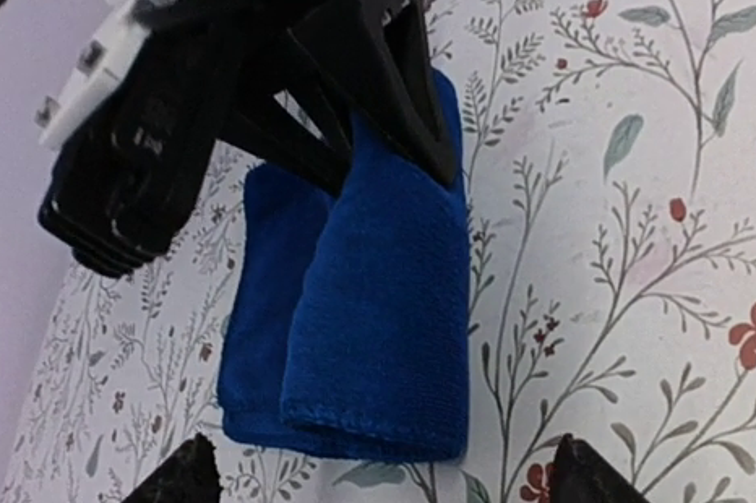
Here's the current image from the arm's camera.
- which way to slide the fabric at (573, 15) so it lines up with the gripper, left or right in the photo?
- left
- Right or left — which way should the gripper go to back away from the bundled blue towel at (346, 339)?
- right
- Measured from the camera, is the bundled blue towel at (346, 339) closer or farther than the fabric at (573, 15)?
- closer
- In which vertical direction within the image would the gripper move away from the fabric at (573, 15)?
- down
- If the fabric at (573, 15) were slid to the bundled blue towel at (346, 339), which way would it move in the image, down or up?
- down
